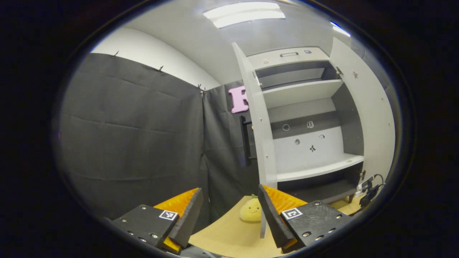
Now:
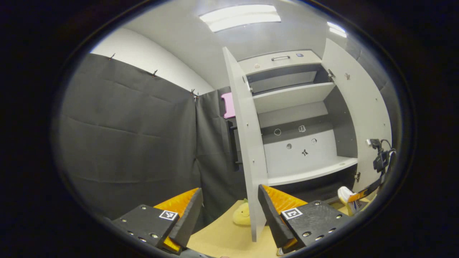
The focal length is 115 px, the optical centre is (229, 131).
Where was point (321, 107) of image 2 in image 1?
[329, 104]
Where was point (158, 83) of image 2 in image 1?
[164, 79]
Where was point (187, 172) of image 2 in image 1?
[194, 167]
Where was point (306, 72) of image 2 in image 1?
[314, 68]
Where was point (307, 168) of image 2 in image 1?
[314, 164]
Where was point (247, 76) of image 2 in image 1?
[256, 71]
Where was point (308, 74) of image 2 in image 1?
[316, 71]
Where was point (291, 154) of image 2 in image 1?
[299, 150]
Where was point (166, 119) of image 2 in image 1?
[173, 114]
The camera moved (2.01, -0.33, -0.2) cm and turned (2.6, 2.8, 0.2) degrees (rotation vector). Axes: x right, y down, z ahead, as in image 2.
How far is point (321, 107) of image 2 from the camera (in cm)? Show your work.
In image 1: (329, 104)
Lens distortion: too large to triangulate
Depth ≈ 54.1 cm
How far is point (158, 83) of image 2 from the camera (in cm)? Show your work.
In image 1: (164, 79)
Lens distortion: too large to triangulate
Depth ≈ 97.5 cm
